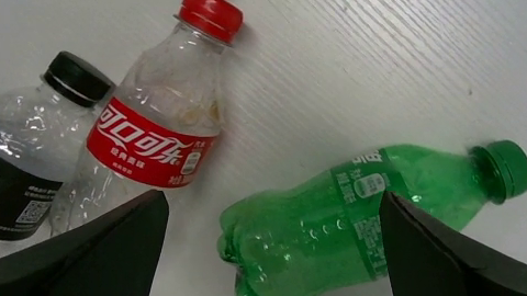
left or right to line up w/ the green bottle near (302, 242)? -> right
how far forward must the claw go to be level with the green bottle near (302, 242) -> 0.014 m
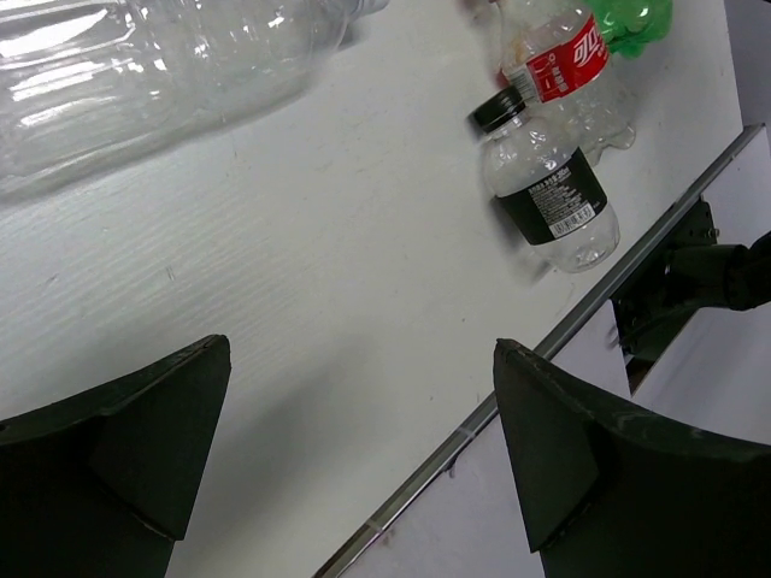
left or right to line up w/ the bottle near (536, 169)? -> right
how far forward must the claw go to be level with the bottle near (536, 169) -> 0.175 m
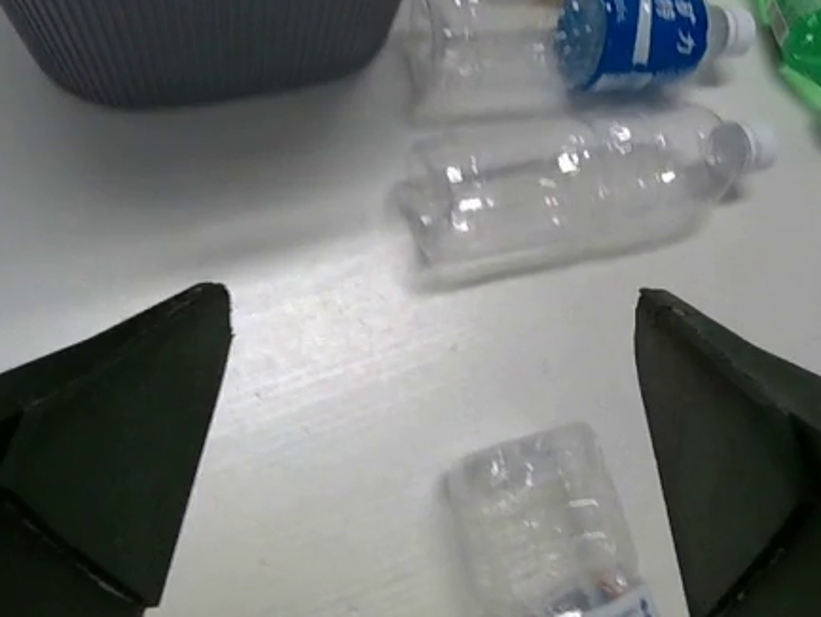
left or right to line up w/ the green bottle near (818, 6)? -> right
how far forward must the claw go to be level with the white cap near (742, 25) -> 0.293 m
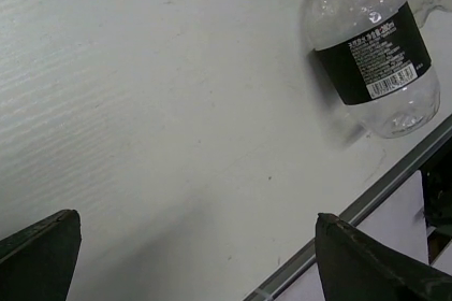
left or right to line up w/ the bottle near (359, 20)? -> right
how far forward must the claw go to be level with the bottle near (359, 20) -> 0.149 m
